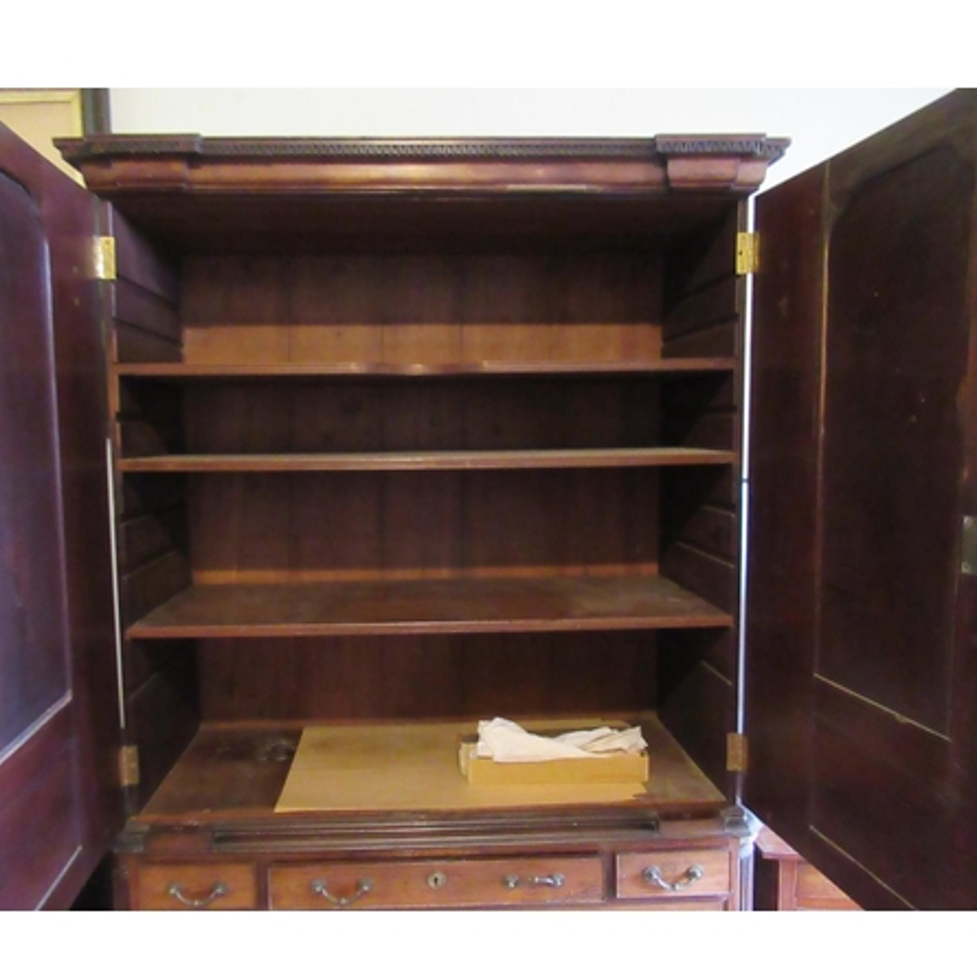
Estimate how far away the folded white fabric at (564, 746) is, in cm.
122.4
